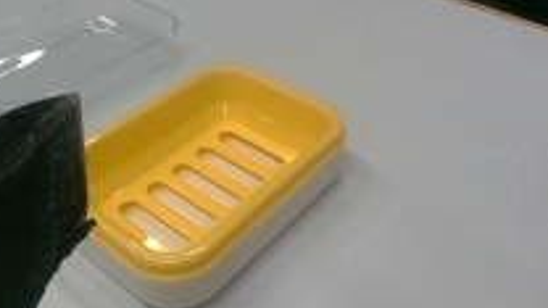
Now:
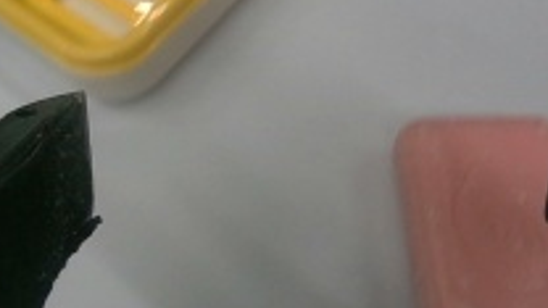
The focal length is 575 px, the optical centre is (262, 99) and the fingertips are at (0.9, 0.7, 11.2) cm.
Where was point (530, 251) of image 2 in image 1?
out of view
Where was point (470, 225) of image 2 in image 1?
out of view
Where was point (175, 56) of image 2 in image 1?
[229, 272]
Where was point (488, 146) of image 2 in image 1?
out of view
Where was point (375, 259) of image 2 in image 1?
out of view
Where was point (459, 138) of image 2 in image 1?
out of view
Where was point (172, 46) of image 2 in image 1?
[228, 262]
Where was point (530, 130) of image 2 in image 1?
out of view
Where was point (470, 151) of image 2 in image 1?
out of view
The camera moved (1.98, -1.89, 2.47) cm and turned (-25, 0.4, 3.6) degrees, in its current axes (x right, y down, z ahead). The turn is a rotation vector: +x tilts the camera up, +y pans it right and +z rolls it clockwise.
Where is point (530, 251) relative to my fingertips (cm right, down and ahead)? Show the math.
Match in image 1: out of view, so can't triangulate
Estimated depth ≈ 16.2 cm
Right of the camera = (x − centre x) × depth ÷ focal length = (530 − 262) × 16.2 ÷ 575 = 7.6 cm
Down from the camera = (y − centre y) × depth ÷ focal length = (251 − 99) × 16.2 ÷ 575 = 4.3 cm
From the fingertips = (right, down, depth) − fingertips = (7.6, 4.3, 16.2) − (0.9, 0.7, 11.2) = (6.7, 3.6, 5.0) cm
Would closing now pinch that exact spot? no
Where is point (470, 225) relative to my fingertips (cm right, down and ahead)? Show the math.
Match in image 1: out of view, so can't triangulate
Estimated depth ≈ 16.8 cm
Right of the camera = (x − centre x) × depth ÷ focal length = (470 − 262) × 16.8 ÷ 575 = 6.1 cm
Down from the camera = (y − centre y) × depth ÷ focal length = (225 − 99) × 16.8 ÷ 575 = 3.7 cm
From the fingertips = (right, down, depth) − fingertips = (6.1, 3.7, 16.8) − (0.9, 0.7, 11.2) = (5.2, 3.0, 5.6) cm
Would closing now pinch that exact spot? no
